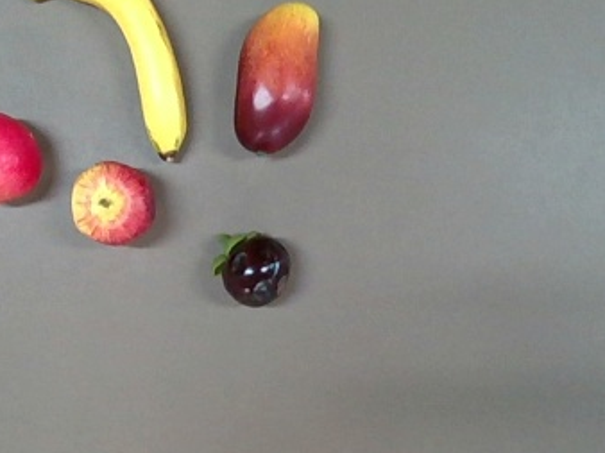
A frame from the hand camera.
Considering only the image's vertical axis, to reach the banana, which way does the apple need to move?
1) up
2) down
1
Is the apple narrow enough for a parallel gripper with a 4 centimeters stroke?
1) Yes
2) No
2
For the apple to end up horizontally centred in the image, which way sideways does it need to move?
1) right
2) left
1
